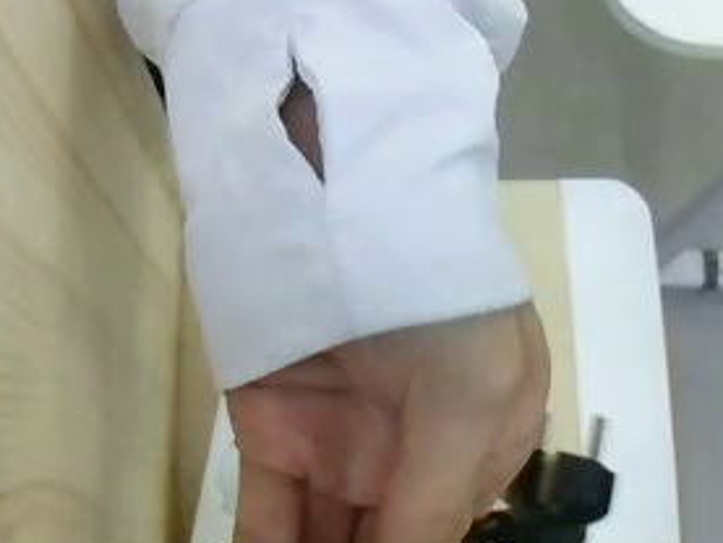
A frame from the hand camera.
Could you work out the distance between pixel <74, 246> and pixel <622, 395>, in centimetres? about 24.1 cm
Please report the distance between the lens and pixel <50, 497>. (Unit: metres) about 0.202 m
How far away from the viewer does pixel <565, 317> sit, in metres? about 0.386 m
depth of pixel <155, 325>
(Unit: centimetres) about 33.8 cm
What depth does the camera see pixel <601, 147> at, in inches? about 55.2 in
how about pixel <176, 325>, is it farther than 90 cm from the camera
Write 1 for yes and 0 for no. 0
